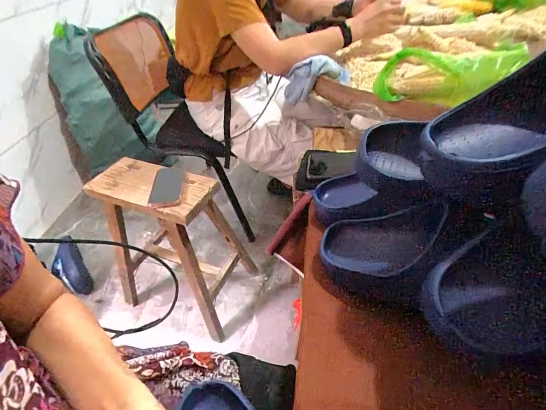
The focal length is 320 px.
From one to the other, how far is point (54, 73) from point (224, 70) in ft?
3.36

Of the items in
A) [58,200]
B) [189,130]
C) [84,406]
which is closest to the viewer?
[84,406]

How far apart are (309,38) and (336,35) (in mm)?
81

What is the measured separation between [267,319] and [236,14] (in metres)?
0.97

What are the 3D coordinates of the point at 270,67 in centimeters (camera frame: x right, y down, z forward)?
(-0.8, -38.0, 88.4)

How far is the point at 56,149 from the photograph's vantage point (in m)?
1.75

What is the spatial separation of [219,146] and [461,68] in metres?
0.82

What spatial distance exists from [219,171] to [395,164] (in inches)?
39.59

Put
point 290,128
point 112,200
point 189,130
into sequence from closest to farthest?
point 112,200 < point 290,128 < point 189,130

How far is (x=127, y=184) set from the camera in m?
0.91

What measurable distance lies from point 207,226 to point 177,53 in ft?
2.51

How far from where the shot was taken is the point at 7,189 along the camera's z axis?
275 mm

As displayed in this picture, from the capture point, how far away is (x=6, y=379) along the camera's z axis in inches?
8.32

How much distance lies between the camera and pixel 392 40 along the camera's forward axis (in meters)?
0.94

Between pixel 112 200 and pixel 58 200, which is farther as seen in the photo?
pixel 58 200

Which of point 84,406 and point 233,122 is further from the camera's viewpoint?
point 233,122

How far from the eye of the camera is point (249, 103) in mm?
1164

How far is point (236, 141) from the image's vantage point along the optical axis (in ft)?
3.65

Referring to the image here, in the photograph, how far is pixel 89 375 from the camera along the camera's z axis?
0.28 metres

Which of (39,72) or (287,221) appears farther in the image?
(39,72)

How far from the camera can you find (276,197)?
68.89 inches

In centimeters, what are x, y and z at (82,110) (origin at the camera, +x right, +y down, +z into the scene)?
(-100.0, -49.6, 168.1)

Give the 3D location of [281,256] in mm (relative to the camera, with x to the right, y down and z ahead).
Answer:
(18, 100, 626)
